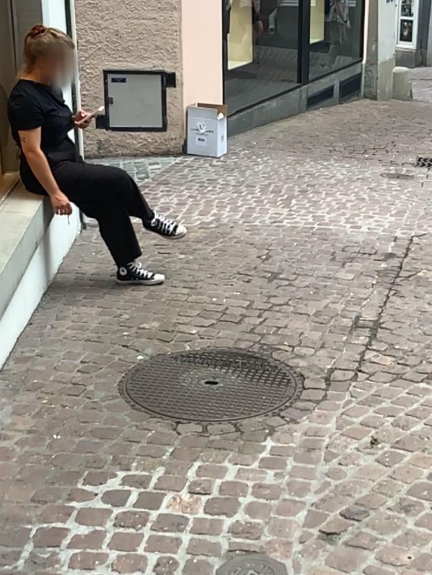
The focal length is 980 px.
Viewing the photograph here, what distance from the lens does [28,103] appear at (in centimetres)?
489

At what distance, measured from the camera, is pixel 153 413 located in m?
3.71

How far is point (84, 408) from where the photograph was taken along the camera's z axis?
148 inches

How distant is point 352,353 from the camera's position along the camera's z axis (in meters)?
4.23

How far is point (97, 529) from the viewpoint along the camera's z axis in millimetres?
2927

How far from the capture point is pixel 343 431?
3518mm

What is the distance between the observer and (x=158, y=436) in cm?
352
